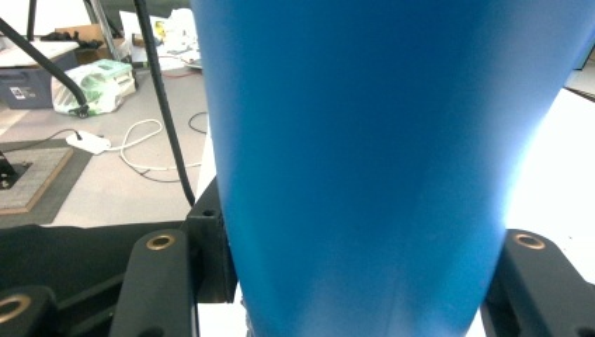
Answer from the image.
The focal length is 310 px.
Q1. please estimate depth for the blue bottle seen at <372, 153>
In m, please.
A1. 0.044

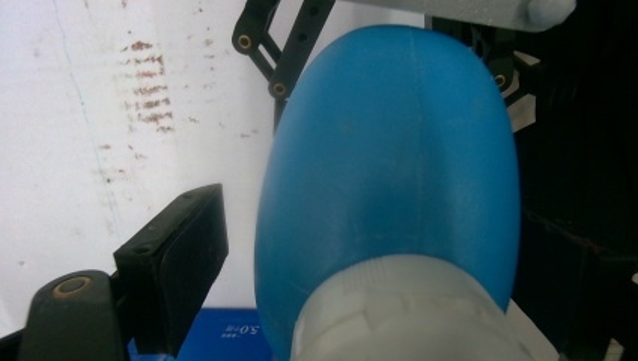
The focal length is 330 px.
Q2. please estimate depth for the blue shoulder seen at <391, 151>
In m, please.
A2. 0.070

